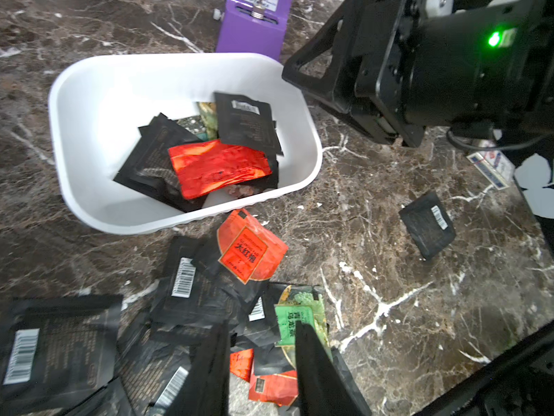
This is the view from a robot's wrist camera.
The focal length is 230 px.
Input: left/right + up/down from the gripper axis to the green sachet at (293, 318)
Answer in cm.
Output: right 2.7 cm, down 13.2 cm
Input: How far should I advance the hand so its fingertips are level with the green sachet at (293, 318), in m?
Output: 0.111 m
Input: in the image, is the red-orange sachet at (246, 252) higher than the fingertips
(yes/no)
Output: yes
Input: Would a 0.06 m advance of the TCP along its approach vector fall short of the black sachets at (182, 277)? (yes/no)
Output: yes
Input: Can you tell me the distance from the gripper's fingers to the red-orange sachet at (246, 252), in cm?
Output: 16.7 cm
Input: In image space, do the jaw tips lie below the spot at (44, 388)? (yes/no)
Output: no
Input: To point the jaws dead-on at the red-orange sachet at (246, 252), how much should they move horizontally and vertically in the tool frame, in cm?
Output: left 2.5 cm, down 7.6 cm
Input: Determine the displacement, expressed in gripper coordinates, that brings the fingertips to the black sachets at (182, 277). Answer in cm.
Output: left 8.4 cm, down 7.6 cm, forward 11.1 cm
